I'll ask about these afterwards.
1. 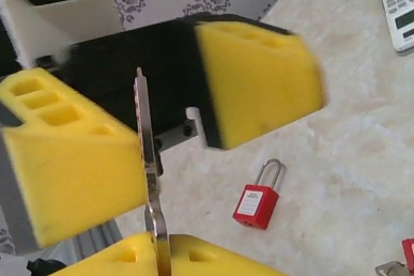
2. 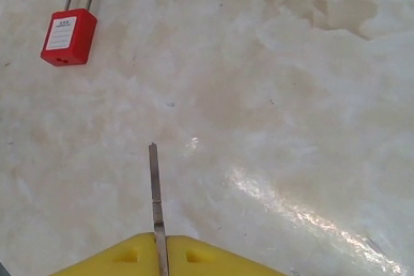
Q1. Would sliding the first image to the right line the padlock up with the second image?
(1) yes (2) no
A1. (2)

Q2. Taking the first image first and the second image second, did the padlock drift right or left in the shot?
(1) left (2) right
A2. (1)

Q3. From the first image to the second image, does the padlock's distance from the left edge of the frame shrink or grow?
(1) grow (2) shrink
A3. (2)

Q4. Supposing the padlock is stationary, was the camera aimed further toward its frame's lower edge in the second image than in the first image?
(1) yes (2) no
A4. (1)

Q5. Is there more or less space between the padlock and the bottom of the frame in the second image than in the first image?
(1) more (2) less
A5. (1)

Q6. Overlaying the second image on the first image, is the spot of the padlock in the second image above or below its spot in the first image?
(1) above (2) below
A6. (1)

